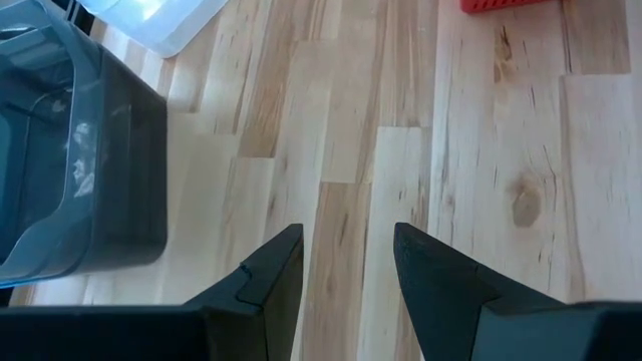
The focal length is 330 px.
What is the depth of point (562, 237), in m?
0.22
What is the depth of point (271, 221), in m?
0.28
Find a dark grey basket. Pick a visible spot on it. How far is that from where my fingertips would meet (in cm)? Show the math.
Where the fingertips would meet: pixel (353, 240), depth ≈ 11.0 cm
Dark grey basket: pixel (70, 171), depth ≈ 21.7 cm
Ahead = object depth − fingertip depth = 21.7 − 11.0 = 10.7 cm
Right of the fingertips ≈ -18.1 cm
Down from the fingertips ≈ -2.7 cm
Total distance = √(ahead² + right² + down²) = √(10.7² + (-18.1)² + (-2.7)²) = 21.2 cm
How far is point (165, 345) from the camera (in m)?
0.04
